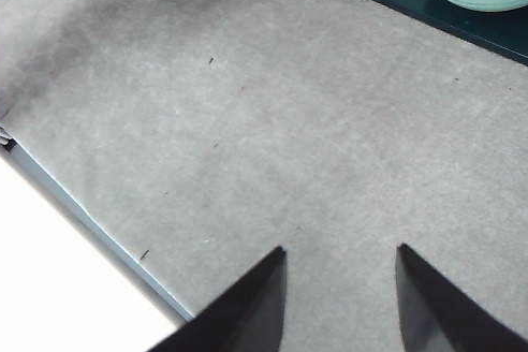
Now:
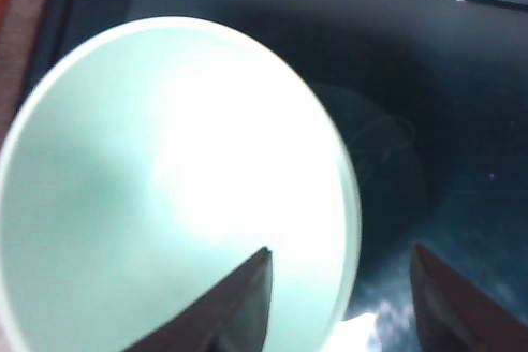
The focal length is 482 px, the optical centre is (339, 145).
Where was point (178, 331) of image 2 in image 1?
on the gripper
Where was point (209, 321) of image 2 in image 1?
on the gripper
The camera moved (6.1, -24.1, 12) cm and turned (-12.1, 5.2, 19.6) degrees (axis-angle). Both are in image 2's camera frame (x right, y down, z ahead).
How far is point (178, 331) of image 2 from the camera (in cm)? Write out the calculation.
Match in image 1: it moves with the camera, so can't triangulate
Estimated depth ≈ 8.2 cm
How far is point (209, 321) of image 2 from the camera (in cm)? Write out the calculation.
Match in image 1: it moves with the camera, so can't triangulate
Estimated depth ≈ 8.5 cm
